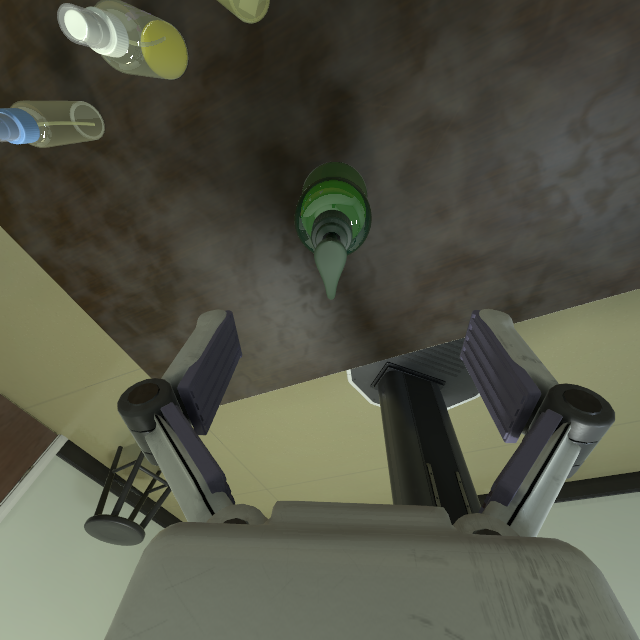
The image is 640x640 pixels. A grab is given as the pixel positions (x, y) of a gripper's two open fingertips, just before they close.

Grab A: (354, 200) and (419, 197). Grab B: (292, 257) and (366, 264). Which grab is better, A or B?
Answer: B

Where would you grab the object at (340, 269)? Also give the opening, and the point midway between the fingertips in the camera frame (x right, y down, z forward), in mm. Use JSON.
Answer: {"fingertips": [[302, 255], [359, 256]], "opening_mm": 42, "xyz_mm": [8, -47, 232]}

